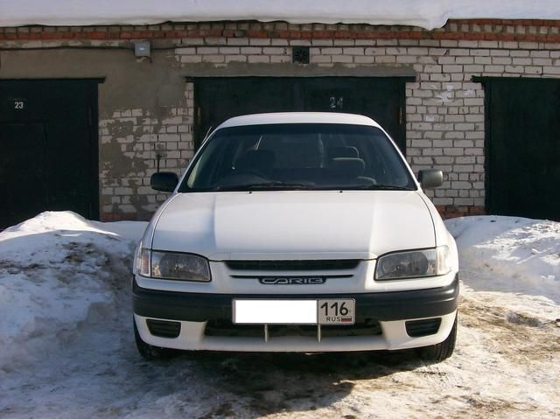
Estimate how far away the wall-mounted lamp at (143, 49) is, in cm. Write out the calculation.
Endpoints: (142, 40), (142, 57)
Actual span ≈ 23.3 cm
Span in pixels = 57 − 40 = 17 px
Focal length ≈ 610 px
Depth = focal length × actual span ÷ span in pixels = 610 × 23.3 ÷ 17 = 836.1 cm
